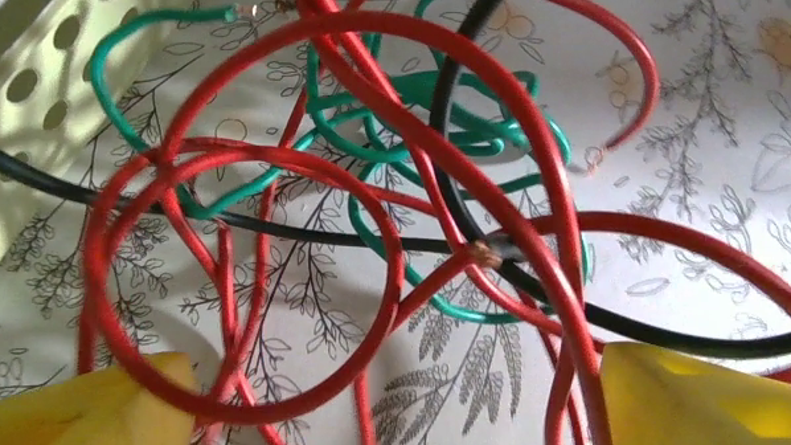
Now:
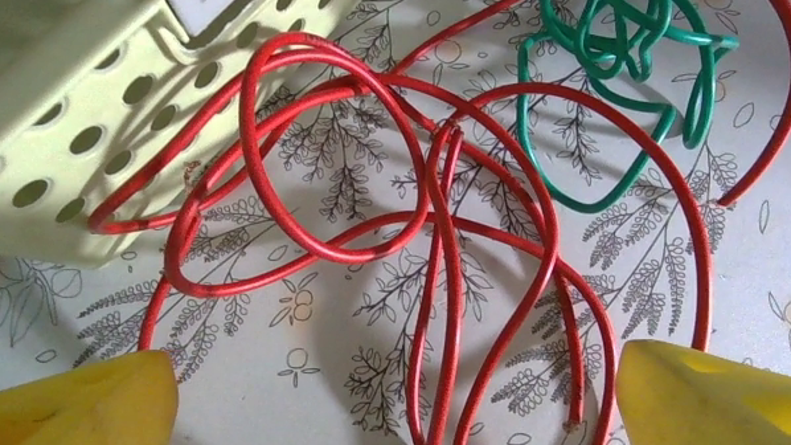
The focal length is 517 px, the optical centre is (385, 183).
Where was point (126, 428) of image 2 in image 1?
on the gripper
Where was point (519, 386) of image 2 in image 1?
out of view
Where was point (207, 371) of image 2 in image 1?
out of view
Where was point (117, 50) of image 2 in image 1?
out of view
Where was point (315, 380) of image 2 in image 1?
out of view
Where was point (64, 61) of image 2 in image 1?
out of view
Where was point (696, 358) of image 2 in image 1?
on the gripper
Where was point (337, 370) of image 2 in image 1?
out of view
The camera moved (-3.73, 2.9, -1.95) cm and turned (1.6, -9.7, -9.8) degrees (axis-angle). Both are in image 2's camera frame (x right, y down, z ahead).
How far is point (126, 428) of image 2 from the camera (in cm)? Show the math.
In image 1: it moves with the camera, so can't triangulate
Estimated depth ≈ 7.9 cm
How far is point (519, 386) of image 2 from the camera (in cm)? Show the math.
In image 1: out of view, so can't triangulate
Estimated depth ≈ 14.3 cm
